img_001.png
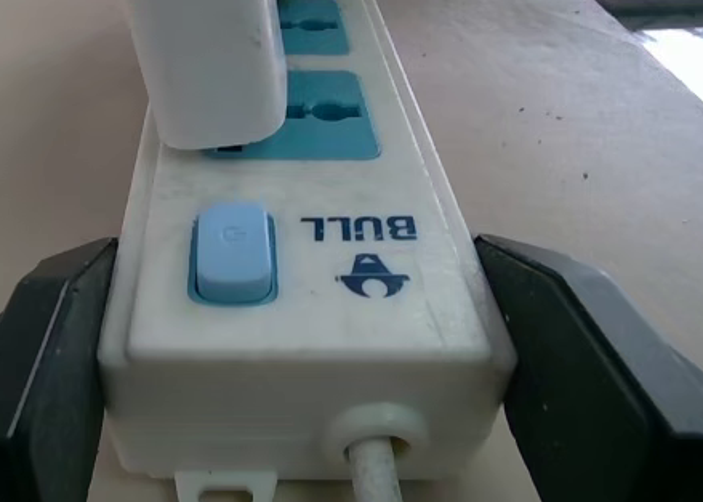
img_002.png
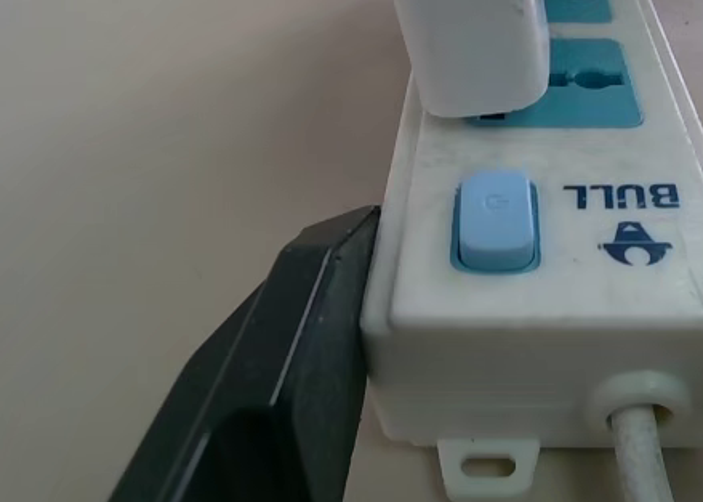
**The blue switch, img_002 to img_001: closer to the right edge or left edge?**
Left edge.

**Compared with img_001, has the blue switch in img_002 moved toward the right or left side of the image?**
Right.

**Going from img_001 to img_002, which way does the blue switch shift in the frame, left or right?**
Right.

